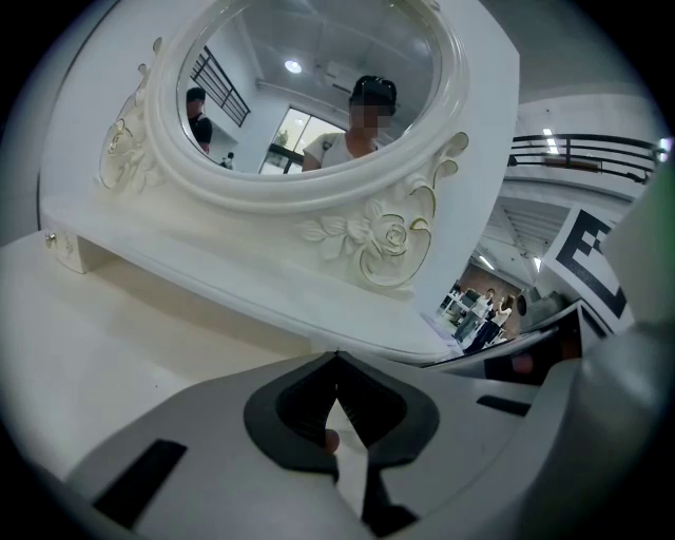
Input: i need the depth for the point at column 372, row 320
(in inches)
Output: 7.3in.
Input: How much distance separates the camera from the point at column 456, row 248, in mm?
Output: 305mm.
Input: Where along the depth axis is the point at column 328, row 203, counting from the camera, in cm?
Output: 19.5cm.
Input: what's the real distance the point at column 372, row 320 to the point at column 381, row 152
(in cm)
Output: 21.7cm.
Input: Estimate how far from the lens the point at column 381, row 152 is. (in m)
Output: 0.177m.
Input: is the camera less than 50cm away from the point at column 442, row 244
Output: Yep.
